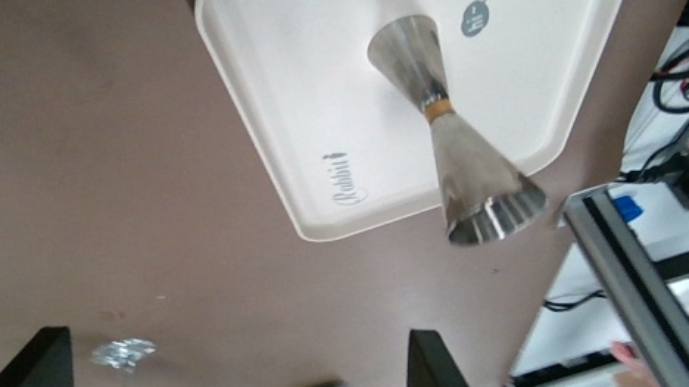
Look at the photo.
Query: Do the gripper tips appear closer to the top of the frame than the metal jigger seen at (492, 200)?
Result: no
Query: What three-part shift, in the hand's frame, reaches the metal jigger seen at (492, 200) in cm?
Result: 10.5 to the right / 3.1 up / 8.8 forward
